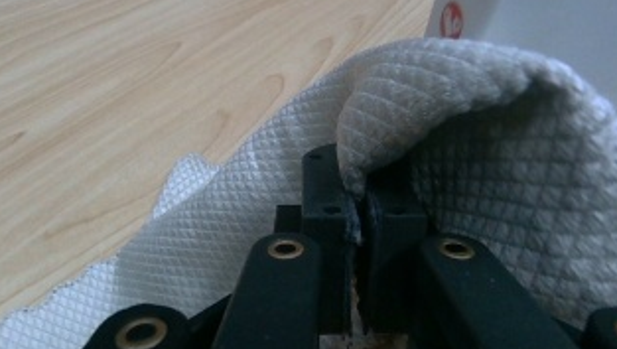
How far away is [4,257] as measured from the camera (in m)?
0.16

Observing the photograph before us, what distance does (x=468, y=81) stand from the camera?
6.3 centimetres

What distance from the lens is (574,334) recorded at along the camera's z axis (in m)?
0.06

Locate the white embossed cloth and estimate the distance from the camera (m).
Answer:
(517,158), 0.070 m

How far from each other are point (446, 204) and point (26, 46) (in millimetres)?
252

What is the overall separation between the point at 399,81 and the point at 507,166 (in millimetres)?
23

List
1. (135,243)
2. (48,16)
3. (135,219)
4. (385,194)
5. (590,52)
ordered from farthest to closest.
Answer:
1. (48,16)
2. (135,219)
3. (135,243)
4. (385,194)
5. (590,52)

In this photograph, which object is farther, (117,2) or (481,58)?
(117,2)

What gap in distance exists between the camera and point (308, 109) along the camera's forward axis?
0.336ft

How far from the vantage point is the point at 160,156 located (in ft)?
0.64

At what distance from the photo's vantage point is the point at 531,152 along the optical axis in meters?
0.07

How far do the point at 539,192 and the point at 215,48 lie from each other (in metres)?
0.22

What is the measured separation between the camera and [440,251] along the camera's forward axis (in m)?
0.07

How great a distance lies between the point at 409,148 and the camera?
8.5 centimetres

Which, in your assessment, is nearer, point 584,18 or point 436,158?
point 584,18

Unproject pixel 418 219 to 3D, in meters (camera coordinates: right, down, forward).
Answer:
(0.019, 0.008, 0.076)

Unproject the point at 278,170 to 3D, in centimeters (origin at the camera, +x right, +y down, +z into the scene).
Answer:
(-0.8, -0.1, 11.0)
